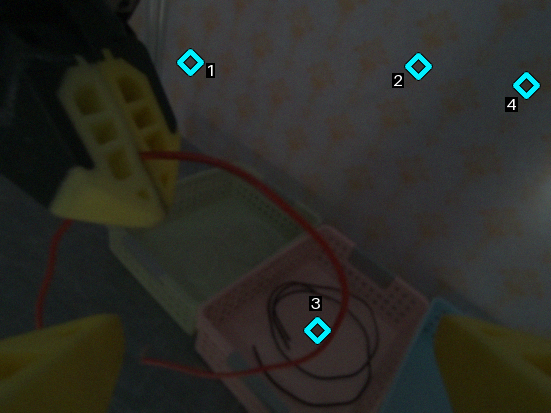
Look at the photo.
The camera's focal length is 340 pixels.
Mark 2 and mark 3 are 41.2 centimeters apart.
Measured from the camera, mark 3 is 50.2 centimeters away.
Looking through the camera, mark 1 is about 75.3 centimeters away.
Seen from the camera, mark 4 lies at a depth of 41.3 centimeters.
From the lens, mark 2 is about 47.9 centimeters away.
